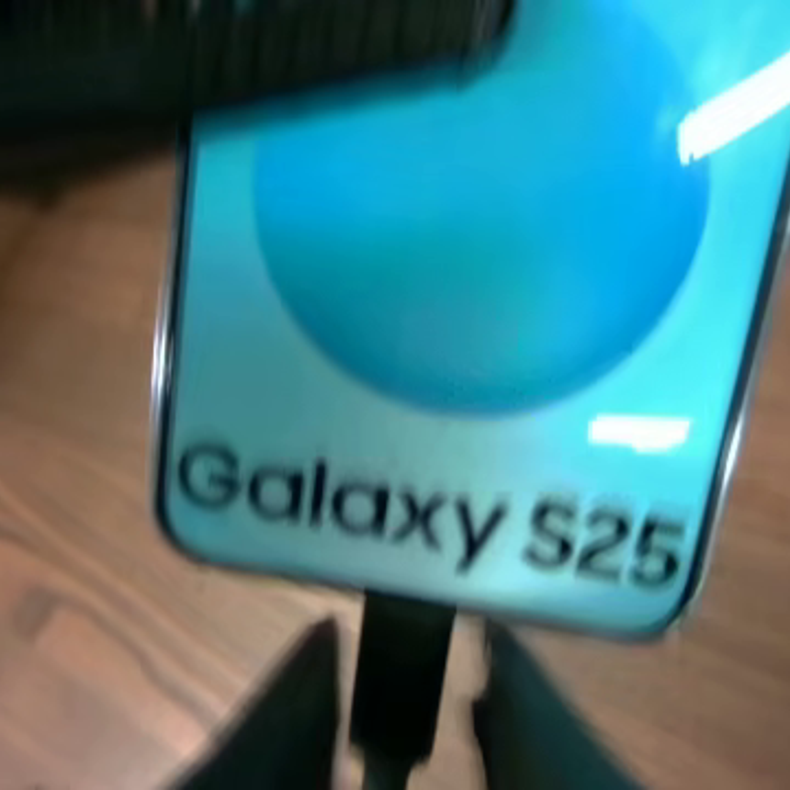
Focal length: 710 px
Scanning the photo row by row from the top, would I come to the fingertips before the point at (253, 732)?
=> Yes.
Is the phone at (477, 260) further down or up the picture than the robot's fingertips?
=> In the picture, the phone at (477, 260) appears further up.
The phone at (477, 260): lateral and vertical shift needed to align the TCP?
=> It needs 0.007 m to the right and 0.051 m up.
